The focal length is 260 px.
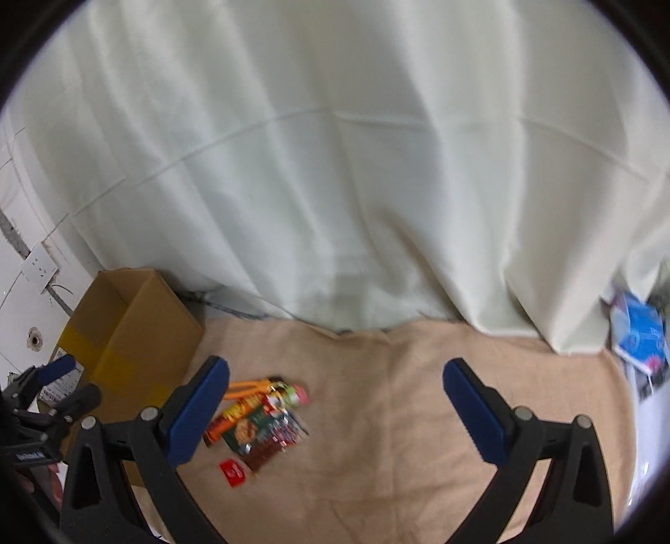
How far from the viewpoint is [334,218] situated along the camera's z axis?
0.30 m

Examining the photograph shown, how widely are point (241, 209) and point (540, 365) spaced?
433mm

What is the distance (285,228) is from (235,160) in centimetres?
10.4

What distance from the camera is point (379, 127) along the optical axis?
0.16 m

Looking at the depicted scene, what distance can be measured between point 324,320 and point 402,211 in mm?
227

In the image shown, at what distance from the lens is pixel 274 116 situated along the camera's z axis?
0.21 metres

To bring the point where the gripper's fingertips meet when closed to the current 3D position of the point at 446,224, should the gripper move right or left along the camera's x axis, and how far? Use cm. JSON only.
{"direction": "right", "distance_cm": 9.4}

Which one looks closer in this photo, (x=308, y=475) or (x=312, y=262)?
(x=308, y=475)

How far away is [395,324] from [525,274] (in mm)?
196

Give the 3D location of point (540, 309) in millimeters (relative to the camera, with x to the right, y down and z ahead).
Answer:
(261, 32, 253)

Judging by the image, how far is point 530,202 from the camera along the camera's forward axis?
192 millimetres

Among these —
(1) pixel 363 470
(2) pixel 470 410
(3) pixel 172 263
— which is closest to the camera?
(2) pixel 470 410

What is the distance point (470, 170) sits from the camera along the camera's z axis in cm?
17.2

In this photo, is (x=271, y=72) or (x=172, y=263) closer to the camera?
(x=271, y=72)

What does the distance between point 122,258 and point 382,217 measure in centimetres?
40.9

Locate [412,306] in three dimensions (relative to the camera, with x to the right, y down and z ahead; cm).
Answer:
(11.4, 3.3, 37.7)

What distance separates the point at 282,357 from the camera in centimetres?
36.2

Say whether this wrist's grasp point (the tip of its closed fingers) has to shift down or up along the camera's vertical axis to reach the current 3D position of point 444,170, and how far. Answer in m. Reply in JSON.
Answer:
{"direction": "up", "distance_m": 0.122}

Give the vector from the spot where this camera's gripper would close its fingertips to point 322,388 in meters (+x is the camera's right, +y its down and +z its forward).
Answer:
(-0.019, 0.100, 0.187)

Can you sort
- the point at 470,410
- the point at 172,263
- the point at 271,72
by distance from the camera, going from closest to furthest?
the point at 470,410, the point at 271,72, the point at 172,263

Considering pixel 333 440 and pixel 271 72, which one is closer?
pixel 271 72

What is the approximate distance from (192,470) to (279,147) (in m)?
0.42

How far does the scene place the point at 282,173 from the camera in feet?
0.83

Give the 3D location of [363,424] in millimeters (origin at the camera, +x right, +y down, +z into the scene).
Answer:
(32, 166, 273)

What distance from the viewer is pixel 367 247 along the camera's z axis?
329mm

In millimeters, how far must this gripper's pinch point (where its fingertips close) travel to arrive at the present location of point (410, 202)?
141

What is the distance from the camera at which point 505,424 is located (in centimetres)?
5.8
